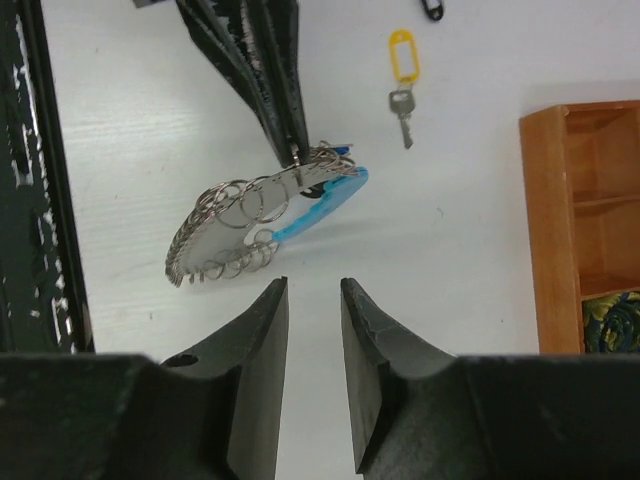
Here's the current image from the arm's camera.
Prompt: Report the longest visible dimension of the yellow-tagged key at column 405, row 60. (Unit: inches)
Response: 1.9in

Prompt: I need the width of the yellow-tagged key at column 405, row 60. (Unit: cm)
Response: 2.3cm

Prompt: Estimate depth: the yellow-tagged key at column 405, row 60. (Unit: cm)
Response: 34.7cm

